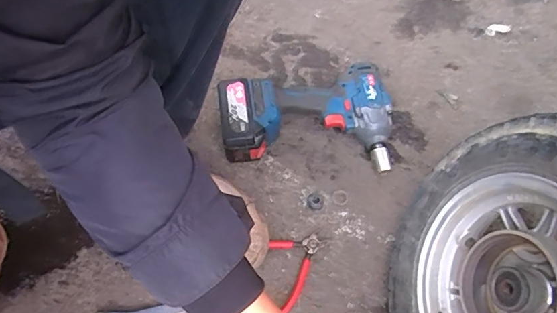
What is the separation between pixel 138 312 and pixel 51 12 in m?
0.436

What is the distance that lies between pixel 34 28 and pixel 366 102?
47.8 cm

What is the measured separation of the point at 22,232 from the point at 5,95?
0.429m

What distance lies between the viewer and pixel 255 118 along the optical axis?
61.6 cm

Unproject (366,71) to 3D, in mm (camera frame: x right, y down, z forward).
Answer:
(134, -129, 658)

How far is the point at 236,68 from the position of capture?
0.741 m

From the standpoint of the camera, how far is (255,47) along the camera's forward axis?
75.6cm

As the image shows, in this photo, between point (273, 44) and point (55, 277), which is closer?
point (55, 277)

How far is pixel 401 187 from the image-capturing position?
64.4 cm

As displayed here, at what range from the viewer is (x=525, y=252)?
1.444 ft

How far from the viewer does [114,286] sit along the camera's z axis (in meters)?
0.590

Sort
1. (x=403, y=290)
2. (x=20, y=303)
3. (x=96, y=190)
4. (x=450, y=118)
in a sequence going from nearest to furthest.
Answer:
(x=96, y=190), (x=403, y=290), (x=20, y=303), (x=450, y=118)

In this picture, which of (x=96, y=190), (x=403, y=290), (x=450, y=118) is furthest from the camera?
(x=450, y=118)

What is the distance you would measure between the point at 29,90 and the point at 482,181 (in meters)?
0.418

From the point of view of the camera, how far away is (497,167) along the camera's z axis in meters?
0.441

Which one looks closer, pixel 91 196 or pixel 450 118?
pixel 91 196

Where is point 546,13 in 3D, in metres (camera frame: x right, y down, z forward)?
(0.477, -0.255, 0.771)

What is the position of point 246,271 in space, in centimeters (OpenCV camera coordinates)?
(-2.4, 8.7, 32.9)

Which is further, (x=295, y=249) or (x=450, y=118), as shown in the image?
(x=450, y=118)

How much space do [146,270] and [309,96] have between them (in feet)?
1.353

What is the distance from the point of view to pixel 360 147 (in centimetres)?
67.9

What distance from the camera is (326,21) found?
778 millimetres

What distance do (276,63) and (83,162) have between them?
49.1 cm
